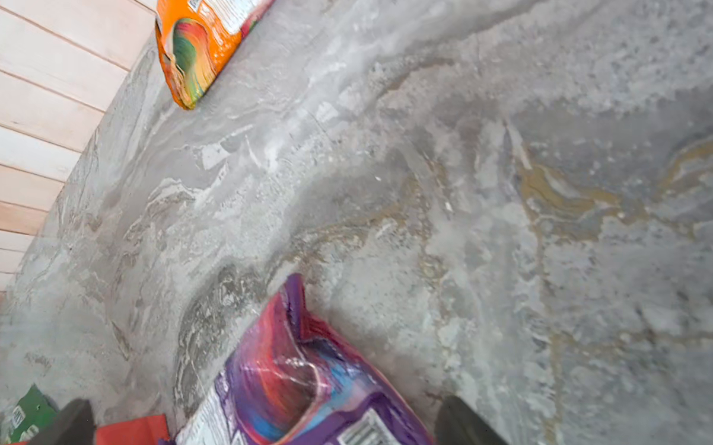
Work out how far the point at (82, 7) is from the camera's viewpoint. Measure in m. Answer: about 0.348 m
If I'm looking through this camera, how far away is the point at (411, 86) (m)? Answer: about 0.200 m
Compute the norm of the vector from the point at (307, 96) to the point at (174, 319). Measure in m. Answer: about 0.184 m
which is nearer, the point at (672, 22) or the point at (399, 45) Answer: the point at (672, 22)
The point at (376, 379) further away than the point at (307, 96)? Yes or no? Answer: no
